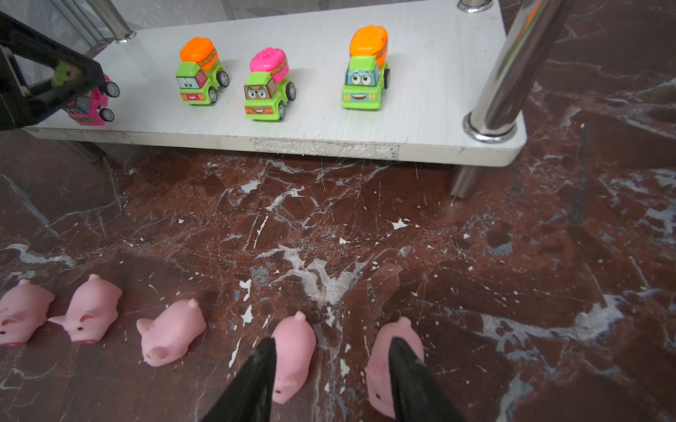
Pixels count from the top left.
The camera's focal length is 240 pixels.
Relative to the gripper's fingertips, the closer of the pink-cab truck at (88, 110) and the pig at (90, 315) is the pig.
Taking the orange-topped truck at (200, 74) as reference, the pink-cab truck at (88, 110) appears on the left side in the photo.
The orange-topped truck at (200, 74) is the target; the vertical direction the pig needs to travel in the image is up.
